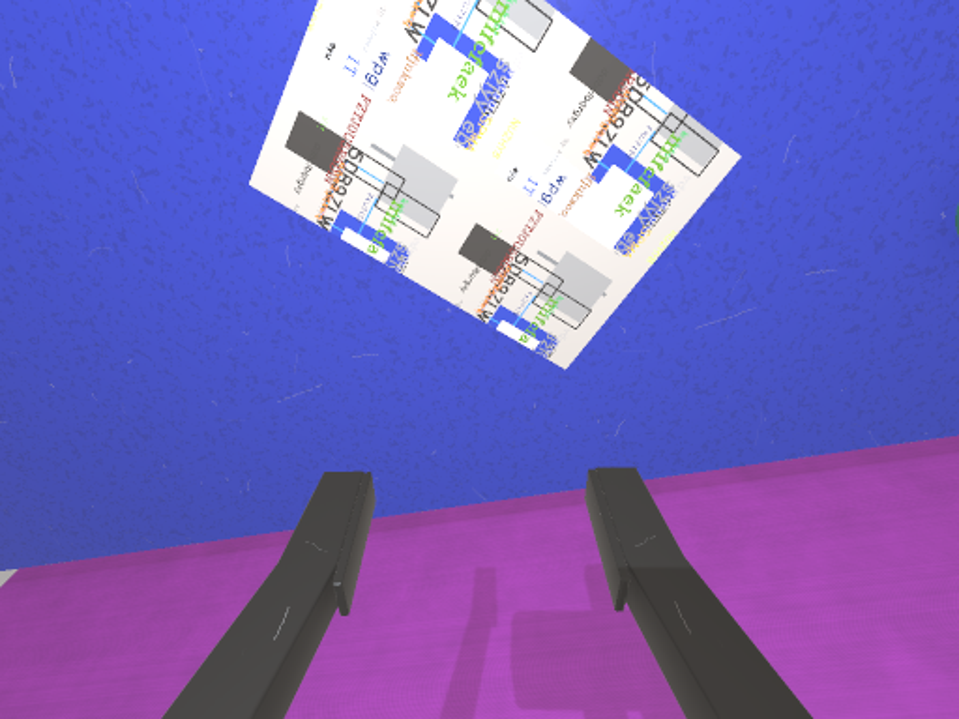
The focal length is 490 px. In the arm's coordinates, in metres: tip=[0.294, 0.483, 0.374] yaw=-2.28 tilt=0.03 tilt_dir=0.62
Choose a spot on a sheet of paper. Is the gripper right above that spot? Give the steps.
Sheet of paper: pixel (487, 158)
Where the gripper would land: (488, 218)
Gap right in the picture ~ 0.000 m
Gap up in the picture ~ 0.043 m
Picture right, in the arm's axes = (cos(yaw), sin(yaw)) = (cos(-2.28), sin(-2.28)) = (-0.651, -0.759)
Picture up, in the arm's axes = (-sin(yaw), cos(yaw)) = (0.759, -0.651)
Move = gap right * picture right + gap up * picture up = 0.000 * (-0.651, -0.759) + 0.043 * (0.759, -0.651) = (0.033, -0.028) m
Goal = tip + move = (0.294, 0.483) + (0.033, -0.028) = (0.327, 0.455) m
Length of the move = sqrt(0.033**2 + (-0.028)**2) = 0.043 m
Lined up (within 0.02 m)? 0.043 >= 0.02, so no
